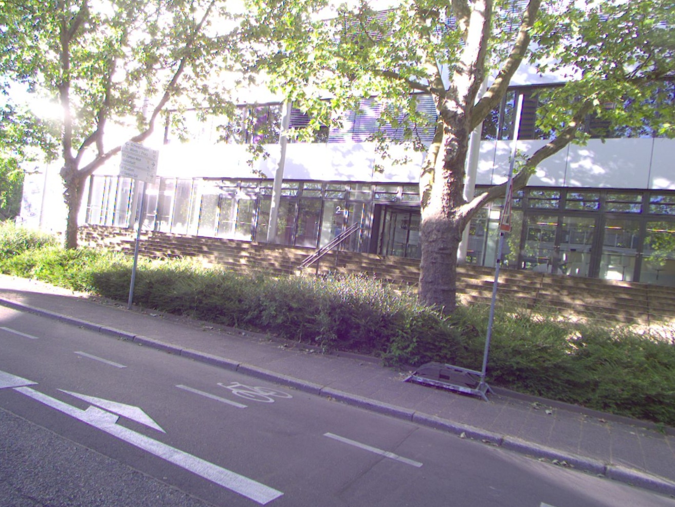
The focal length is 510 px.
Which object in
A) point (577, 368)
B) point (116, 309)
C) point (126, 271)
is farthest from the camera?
point (126, 271)

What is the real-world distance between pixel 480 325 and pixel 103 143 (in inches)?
476

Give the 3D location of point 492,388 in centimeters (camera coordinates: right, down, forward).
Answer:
(223, 190, 765)

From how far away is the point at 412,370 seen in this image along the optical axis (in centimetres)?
818

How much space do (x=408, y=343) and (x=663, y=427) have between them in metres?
3.36

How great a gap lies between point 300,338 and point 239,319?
1.44 metres

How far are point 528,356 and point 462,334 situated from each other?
3.16ft

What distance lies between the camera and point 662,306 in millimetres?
13705

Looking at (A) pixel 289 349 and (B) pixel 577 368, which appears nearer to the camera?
(B) pixel 577 368

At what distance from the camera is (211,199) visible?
91.7 ft

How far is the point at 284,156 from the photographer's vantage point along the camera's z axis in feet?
67.0

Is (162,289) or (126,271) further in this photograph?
(126,271)

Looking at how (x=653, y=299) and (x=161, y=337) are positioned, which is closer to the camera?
(x=161, y=337)

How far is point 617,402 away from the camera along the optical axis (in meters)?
7.22

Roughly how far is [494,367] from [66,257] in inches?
430

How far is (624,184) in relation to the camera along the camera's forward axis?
61.7 ft

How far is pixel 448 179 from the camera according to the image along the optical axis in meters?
8.90

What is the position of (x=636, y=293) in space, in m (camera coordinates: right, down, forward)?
(7.93, 1.04, 14.57)

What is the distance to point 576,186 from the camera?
1943cm

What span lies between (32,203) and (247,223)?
54.0ft

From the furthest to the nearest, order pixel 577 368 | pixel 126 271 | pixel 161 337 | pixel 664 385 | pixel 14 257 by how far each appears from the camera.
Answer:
pixel 14 257 > pixel 126 271 > pixel 161 337 > pixel 577 368 > pixel 664 385

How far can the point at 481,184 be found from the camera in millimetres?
20816

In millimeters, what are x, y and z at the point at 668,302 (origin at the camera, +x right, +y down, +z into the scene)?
(8376, 1231, 13947)
